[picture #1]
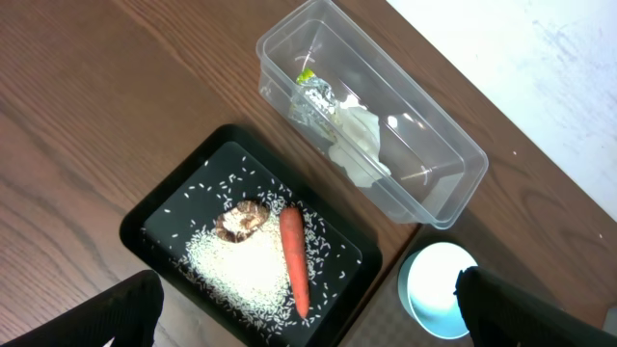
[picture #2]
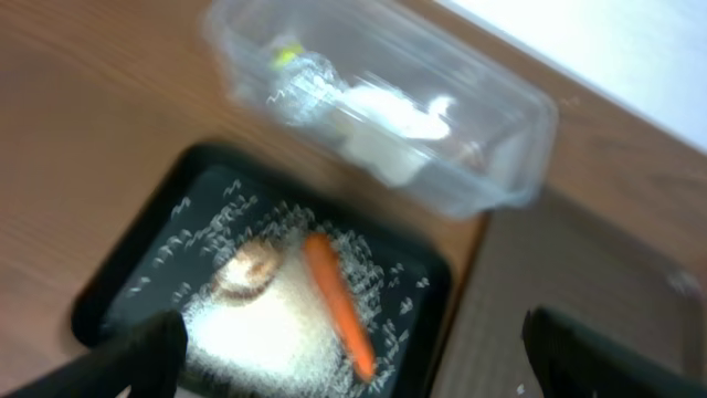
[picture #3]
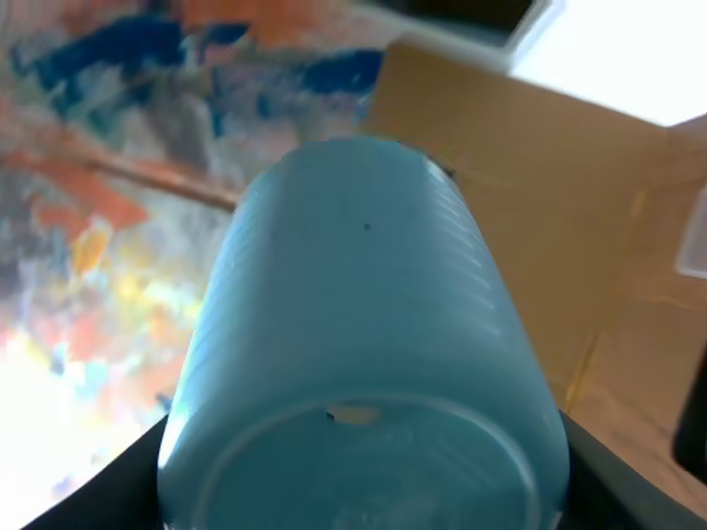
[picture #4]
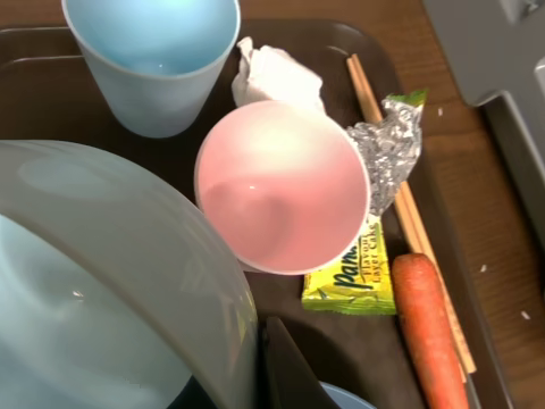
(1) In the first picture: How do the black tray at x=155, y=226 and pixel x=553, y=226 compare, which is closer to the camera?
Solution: The black tray at x=155, y=226
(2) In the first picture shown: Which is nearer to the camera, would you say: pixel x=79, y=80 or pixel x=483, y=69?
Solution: Pixel x=79, y=80
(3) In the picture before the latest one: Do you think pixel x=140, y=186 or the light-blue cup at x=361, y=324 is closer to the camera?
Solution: The light-blue cup at x=361, y=324
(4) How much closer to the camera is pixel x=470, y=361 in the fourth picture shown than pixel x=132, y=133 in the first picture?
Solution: 149 mm
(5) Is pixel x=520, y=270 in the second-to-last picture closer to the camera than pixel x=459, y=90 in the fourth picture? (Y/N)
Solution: N
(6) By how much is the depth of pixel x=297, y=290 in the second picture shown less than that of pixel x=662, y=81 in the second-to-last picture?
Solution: 466 mm
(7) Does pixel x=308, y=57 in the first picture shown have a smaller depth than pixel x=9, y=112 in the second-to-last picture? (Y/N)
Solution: Y
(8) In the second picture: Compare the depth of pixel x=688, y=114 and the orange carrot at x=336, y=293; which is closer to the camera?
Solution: The orange carrot at x=336, y=293
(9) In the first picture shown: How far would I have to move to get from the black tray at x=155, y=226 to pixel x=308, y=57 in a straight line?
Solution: 322 mm
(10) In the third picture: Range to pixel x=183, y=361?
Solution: 1080 mm
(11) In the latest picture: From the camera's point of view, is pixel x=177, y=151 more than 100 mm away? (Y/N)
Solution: Y
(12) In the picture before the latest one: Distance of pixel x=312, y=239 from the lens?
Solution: 86 mm
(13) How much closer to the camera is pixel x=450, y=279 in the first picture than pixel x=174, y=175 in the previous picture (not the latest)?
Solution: 594 mm
